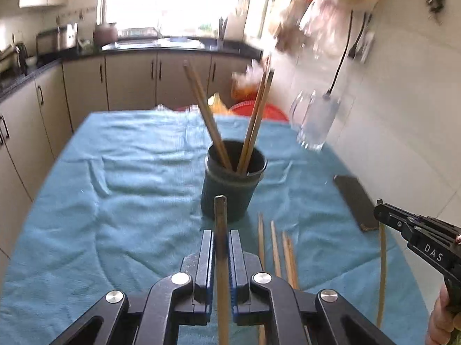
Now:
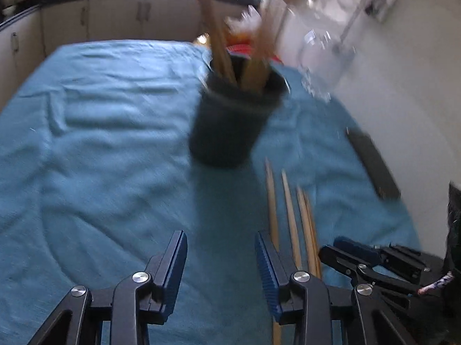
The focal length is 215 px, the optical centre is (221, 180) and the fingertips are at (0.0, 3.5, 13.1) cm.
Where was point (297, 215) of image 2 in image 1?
[281, 252]
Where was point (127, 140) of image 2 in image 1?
[156, 203]
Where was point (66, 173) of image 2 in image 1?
[114, 226]
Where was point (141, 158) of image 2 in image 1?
[168, 216]
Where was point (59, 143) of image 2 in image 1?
[105, 203]
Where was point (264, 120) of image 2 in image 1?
[254, 188]
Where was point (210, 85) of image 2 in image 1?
[210, 169]
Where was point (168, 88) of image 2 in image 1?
[183, 160]
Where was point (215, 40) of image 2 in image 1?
[210, 130]
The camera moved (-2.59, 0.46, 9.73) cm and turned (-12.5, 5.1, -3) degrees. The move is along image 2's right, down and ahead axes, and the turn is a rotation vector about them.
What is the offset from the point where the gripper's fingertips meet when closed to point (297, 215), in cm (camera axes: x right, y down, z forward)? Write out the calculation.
Match in image 1: (281, 252)
Lens distortion: small
Without the rotation = (281, 252) rotated by (12.5, -5.1, 3) degrees = (256, 204)
Parallax in x = 256 - 297 = -41 px
Pixels from centre = 256 - 221 = 35 px
Depth = (focal length * move right - pixels from centre * move ahead) / parallax = (215 * (-2.59) - 35 * 9.73) / (-41) = (-556.85 - 340.55) / (-41) = -897.4 / (-41) = 21.9 cm
Right of the camera ≈ 8.2 cm
Down from the camera ≈ 3.7 cm
From the fingertips = (right, down, depth) - fingertips = (8.2, 3.7, 21.9) - (0.0, 3.5, 13.1) = (8.2, 0.2, 8.8) cm
Between the fingers? no
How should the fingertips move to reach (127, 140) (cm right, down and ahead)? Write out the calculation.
Match in image 1: (156, 203)
Lens distortion: too large to triangulate
Depth ≈ 21.9 cm
Right of the camera ≈ -10.4 cm
Down from the camera ≈ -4.5 cm
From the fingertips = (right, down, depth) - fingertips = (-10.4, -4.5, 21.9) - (0.0, 3.5, 13.1) = (-10.4, -8.0, 8.8) cm
Between the fingers? no
